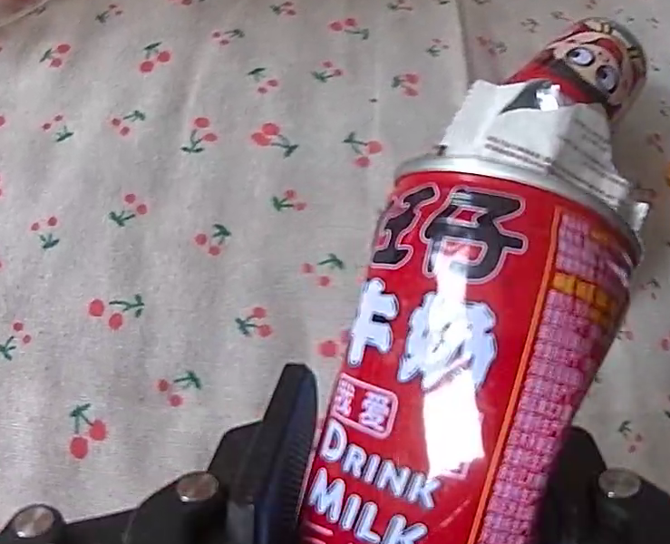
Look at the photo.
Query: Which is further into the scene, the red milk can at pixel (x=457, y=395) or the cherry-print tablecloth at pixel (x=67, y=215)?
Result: the cherry-print tablecloth
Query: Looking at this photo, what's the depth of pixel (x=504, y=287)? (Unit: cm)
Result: about 7.9 cm
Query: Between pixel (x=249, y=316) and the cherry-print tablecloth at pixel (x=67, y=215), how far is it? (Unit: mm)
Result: about 77 mm
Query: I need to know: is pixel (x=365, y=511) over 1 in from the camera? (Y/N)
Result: Y
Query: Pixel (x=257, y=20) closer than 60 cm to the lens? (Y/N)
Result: Y
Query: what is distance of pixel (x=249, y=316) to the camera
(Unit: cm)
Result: about 18.6 cm
